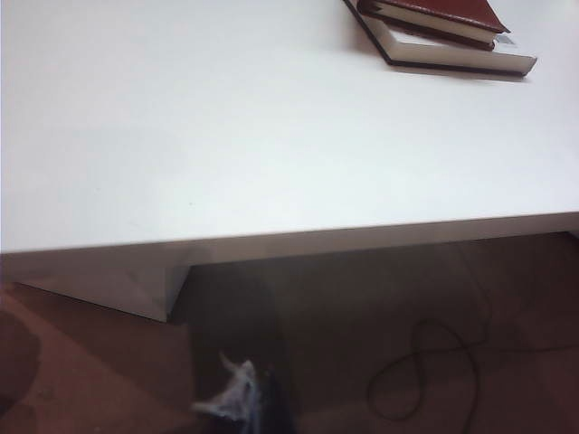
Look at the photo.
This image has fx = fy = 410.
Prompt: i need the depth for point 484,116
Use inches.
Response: 14.8

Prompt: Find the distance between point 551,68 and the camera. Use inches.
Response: 19.3

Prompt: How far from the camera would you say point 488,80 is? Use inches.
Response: 16.9

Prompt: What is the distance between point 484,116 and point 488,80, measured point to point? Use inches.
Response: 3.1

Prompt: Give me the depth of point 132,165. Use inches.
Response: 9.5

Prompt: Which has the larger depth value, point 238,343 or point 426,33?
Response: point 238,343

